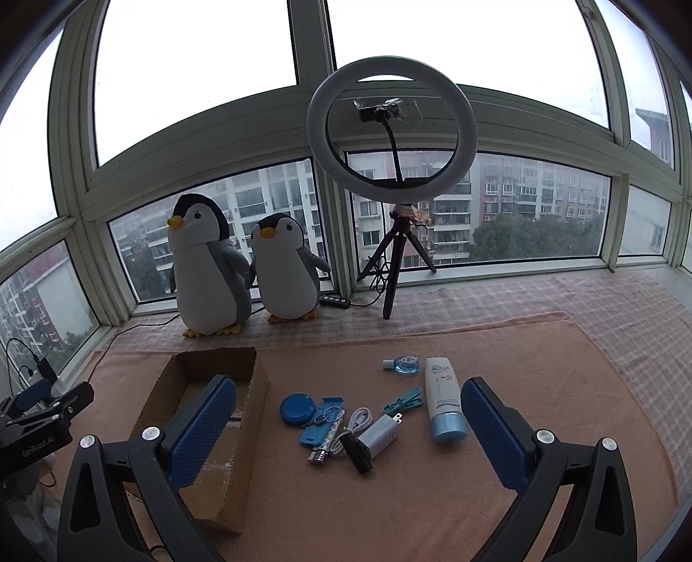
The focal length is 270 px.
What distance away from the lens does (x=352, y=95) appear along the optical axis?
387 mm

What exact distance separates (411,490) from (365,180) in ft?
1.501

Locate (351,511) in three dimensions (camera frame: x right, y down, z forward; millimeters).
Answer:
(5, 227, 222)

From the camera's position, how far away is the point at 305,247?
513 millimetres

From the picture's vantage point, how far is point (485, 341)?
0.422 meters

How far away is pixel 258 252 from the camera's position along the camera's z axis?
1.607ft

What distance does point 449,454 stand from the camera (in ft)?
0.871

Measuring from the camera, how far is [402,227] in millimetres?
480

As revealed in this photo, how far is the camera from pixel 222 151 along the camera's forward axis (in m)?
0.425

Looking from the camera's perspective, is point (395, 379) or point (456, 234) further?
point (456, 234)

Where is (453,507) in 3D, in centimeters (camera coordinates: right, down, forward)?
(11.3, 22.2, 20.6)

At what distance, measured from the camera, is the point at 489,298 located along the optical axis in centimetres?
53.9

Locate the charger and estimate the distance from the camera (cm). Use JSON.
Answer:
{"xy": [381, 435], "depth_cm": 27.3}

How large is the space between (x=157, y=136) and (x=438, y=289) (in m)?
0.740

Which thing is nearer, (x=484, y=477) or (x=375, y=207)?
(x=484, y=477)

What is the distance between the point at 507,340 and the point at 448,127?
1.341 ft

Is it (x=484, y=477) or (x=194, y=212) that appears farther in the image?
(x=194, y=212)

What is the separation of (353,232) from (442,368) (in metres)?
0.334
